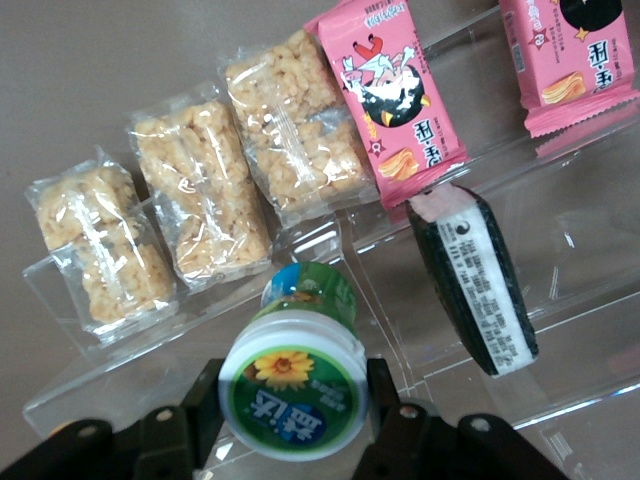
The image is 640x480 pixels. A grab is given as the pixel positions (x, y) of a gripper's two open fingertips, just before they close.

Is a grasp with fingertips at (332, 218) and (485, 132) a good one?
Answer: No

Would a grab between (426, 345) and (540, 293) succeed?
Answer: Yes

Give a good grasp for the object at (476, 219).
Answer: [[411, 292], [518, 249]]

